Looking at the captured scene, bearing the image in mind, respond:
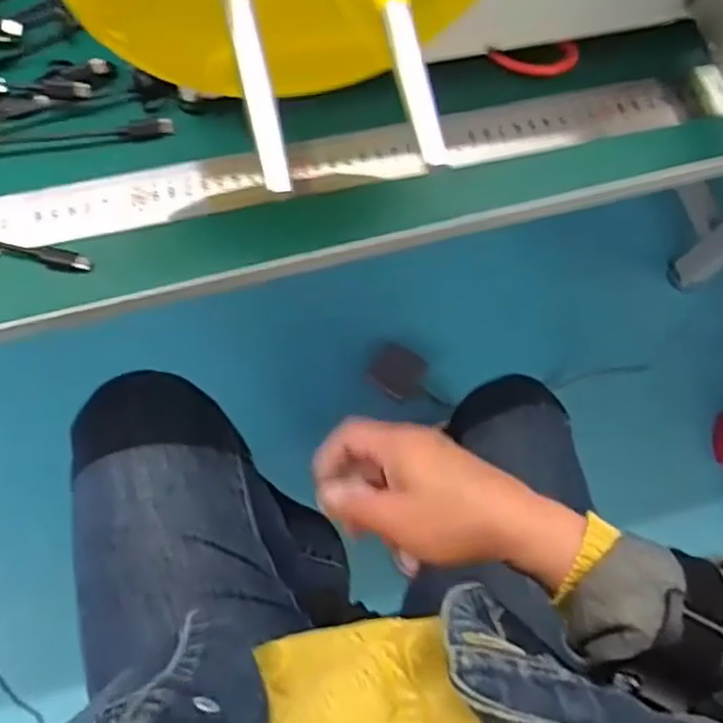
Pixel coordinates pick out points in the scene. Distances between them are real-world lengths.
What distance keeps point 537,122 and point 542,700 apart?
13.64 inches

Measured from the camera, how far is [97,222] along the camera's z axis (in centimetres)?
41.3

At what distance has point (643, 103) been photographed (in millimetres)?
462

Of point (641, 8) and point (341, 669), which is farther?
point (641, 8)

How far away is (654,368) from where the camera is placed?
1.342m

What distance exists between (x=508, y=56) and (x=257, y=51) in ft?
0.832

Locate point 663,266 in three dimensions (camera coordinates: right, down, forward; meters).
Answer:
(0.530, -0.175, 1.298)

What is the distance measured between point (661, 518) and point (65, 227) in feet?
4.156

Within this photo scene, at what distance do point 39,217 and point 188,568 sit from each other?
0.851 feet

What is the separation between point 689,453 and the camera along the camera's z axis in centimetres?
133.2

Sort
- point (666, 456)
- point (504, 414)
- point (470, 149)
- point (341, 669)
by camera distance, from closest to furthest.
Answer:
point (341, 669), point (470, 149), point (504, 414), point (666, 456)

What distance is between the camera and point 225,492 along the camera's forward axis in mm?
552

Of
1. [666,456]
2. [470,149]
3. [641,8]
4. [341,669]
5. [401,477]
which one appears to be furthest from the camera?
[666,456]

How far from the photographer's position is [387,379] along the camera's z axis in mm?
1118

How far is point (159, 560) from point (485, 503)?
9.94 inches

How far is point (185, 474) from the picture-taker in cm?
53.6

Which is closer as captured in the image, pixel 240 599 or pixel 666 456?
pixel 240 599

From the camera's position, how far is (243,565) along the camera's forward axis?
0.533 metres

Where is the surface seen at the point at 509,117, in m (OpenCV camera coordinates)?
(0.094, -0.159, 0.458)

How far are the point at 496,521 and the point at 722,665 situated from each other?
0.111m

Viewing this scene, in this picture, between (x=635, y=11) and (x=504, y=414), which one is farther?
(x=504, y=414)

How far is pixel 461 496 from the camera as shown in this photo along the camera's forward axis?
0.370 meters

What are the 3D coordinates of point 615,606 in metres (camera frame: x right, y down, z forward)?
(0.113, 0.109, 0.341)
